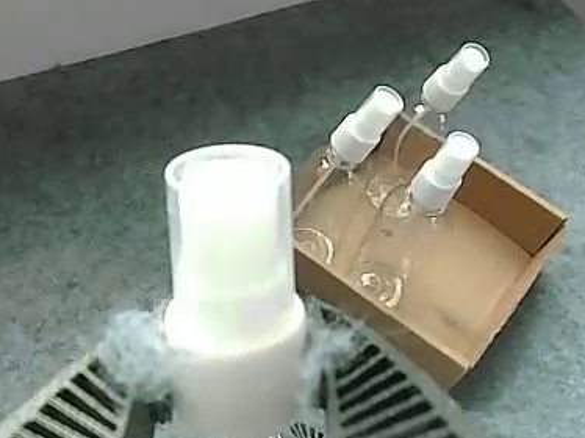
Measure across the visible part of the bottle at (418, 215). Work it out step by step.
Actual size ≈ 4.2 cm
Edges: (388, 199), (440, 227)
Size in the image = √((440 − 388)² + (227 − 199)²) = 59 px
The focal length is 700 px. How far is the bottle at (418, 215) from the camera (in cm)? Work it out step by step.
Depth = focal length × actual size ÷ size in the image = 700 × 4.2 ÷ 59 = 49.8 cm
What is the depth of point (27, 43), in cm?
51.8
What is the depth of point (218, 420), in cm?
11.3
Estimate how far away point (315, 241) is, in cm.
49.0
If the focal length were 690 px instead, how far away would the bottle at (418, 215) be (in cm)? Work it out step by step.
Depth = focal length × actual size ÷ size in the image = 690 × 4.2 ÷ 59 = 49.1 cm
